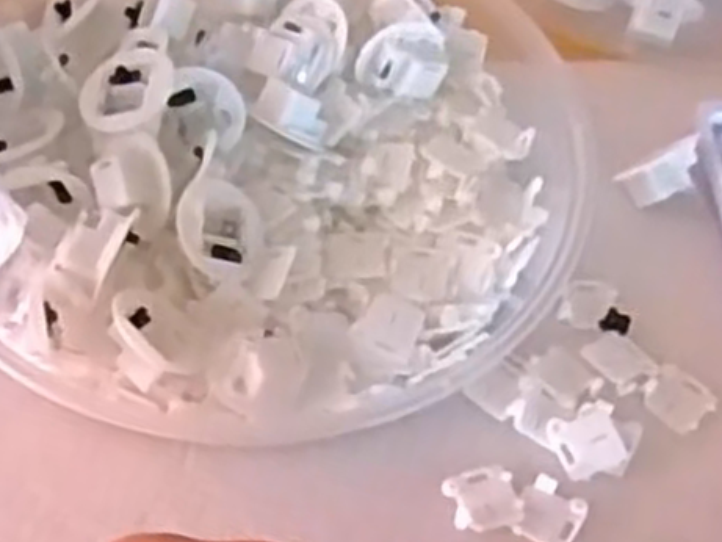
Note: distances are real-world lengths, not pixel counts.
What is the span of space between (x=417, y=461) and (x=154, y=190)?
0.391ft

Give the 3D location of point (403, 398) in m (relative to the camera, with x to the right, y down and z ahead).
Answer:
(0.012, 0.038, 0.338)

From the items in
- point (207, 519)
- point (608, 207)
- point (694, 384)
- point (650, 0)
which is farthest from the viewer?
point (650, 0)

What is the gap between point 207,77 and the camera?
1.248 feet

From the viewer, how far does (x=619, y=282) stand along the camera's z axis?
40.8 centimetres

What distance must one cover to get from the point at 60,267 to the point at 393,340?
106mm

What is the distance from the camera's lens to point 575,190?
15.04 inches

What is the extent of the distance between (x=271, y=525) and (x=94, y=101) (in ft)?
0.49

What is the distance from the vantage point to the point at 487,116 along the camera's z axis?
1.378ft

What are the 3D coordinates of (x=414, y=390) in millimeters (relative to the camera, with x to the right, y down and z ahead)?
(16, 36, 339)

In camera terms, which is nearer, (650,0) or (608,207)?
(608,207)

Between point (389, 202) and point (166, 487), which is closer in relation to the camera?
point (166, 487)

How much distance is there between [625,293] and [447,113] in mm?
90

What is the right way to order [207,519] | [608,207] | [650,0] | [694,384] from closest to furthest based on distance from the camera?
1. [207,519]
2. [694,384]
3. [608,207]
4. [650,0]

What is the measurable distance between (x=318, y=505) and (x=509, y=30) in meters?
0.19

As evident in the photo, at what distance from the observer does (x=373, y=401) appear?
13.39 inches

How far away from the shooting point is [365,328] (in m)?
0.36

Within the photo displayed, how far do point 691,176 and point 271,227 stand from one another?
0.517 ft

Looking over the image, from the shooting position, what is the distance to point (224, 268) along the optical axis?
14.01 inches

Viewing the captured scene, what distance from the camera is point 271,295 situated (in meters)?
0.36

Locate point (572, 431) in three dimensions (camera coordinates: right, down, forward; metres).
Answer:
(0.067, 0.052, 0.366)

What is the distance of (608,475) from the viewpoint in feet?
1.19
